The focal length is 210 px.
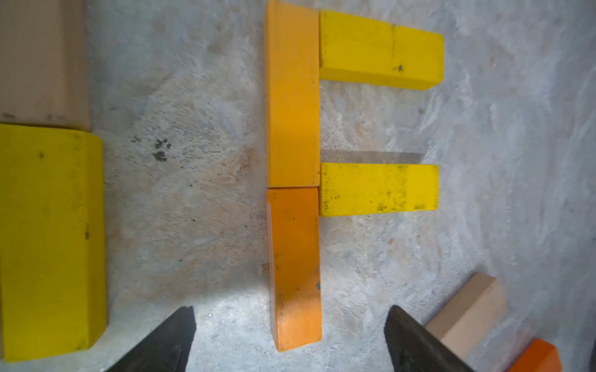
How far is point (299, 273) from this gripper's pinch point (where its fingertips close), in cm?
2.3

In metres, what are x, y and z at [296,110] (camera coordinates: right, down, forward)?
(0.004, -0.042, 0.111)

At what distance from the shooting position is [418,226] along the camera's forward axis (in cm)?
15.4

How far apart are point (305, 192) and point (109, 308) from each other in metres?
0.112

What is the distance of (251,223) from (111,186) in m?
0.070

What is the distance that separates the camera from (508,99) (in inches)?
6.80

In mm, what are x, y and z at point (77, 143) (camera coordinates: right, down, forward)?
(-87, -20, 86)

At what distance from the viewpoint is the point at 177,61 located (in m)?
0.105

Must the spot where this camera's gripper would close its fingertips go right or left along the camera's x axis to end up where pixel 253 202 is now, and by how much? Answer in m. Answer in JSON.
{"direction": "left", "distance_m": 0.021}

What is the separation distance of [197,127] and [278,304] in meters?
0.098

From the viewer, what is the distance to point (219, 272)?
0.116 metres

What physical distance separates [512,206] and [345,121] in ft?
0.569

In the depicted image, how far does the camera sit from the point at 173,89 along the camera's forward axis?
0.105 m

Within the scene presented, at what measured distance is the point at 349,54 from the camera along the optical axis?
0.390ft

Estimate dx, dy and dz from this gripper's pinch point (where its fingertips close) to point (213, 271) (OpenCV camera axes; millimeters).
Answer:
(-42, -11, 20)

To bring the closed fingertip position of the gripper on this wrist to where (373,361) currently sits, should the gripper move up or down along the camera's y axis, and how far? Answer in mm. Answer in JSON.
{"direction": "down", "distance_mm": 62}

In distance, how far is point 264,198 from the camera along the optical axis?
121mm

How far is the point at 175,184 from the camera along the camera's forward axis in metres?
0.108

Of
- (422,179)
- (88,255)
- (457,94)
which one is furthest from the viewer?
(457,94)

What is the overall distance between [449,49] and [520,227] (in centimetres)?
15.8

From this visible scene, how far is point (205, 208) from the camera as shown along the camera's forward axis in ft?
0.368

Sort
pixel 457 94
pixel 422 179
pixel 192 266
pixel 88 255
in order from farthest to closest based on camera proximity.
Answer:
pixel 457 94 → pixel 422 179 → pixel 192 266 → pixel 88 255

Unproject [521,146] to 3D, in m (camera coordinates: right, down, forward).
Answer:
(0.201, -0.039, 0.180)

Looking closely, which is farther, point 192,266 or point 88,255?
point 192,266

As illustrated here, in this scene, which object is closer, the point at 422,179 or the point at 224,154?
the point at 224,154

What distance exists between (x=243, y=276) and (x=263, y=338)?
0.039 meters

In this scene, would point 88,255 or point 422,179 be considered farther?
point 422,179
